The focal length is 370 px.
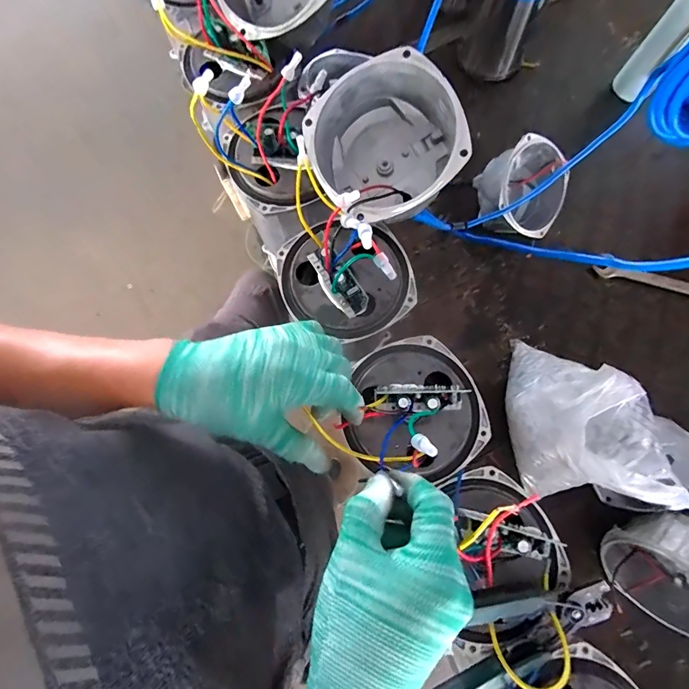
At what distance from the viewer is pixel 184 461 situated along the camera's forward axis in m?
0.290

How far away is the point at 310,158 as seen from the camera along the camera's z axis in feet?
1.144

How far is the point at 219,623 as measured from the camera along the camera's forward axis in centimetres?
23.4

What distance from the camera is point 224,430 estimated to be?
278mm

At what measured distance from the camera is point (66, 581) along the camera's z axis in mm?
171

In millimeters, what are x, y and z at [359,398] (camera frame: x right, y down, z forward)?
(12, 42, 290)

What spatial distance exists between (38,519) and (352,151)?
1.300 ft

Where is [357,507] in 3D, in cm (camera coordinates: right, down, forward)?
(0.8, 10.4, 23.7)

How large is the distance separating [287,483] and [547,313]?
48.4 cm

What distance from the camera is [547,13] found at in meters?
0.727

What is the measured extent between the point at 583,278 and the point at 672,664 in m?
0.552

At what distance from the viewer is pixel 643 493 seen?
15.23 inches

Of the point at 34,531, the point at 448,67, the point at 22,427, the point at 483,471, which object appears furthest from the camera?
the point at 448,67

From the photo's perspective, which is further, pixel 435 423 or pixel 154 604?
pixel 435 423

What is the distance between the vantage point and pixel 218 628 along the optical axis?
0.232 m

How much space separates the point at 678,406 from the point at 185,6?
880 mm

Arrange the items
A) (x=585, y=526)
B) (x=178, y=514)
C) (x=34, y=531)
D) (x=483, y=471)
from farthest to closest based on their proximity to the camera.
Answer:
(x=585, y=526) > (x=483, y=471) > (x=178, y=514) > (x=34, y=531)

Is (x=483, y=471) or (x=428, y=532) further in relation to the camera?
(x=483, y=471)

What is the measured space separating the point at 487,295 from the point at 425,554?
48.5cm

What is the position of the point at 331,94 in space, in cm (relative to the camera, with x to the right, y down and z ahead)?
(-1.2, -22.5, 33.5)

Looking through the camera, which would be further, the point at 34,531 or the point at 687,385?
the point at 687,385

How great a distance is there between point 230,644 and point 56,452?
158mm

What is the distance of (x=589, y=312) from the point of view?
0.594 m
